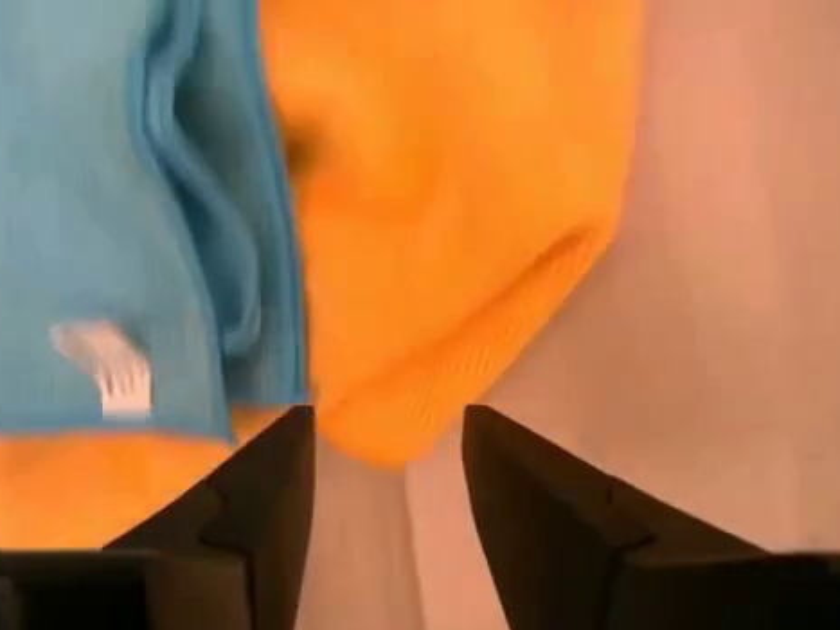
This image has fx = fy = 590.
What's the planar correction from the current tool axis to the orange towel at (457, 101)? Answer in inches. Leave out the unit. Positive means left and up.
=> -0.7, 2.3
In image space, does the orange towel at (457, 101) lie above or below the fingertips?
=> above
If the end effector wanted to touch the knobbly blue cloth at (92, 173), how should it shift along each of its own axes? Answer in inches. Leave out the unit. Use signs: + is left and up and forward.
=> 3.2, 1.5, 3.0
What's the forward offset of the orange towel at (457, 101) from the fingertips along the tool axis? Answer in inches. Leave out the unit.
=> 2.1
